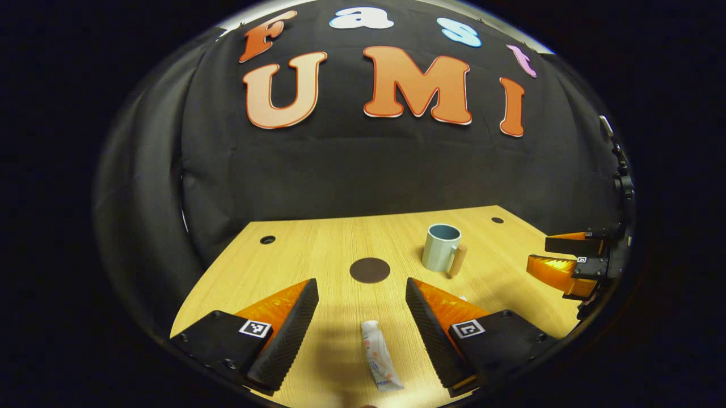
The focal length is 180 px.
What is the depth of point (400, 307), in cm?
28.2
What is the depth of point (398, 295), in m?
0.311
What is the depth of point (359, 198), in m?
0.613
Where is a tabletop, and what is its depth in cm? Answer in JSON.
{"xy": [317, 255], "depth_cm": 43.7}
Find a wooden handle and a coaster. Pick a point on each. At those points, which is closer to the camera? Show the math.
Wooden handle: at (457, 260), depth ≈ 30.3 cm
Coaster: at (370, 270), depth ≈ 38.4 cm
Comparison: 30.3 < 38.4
Answer: wooden handle
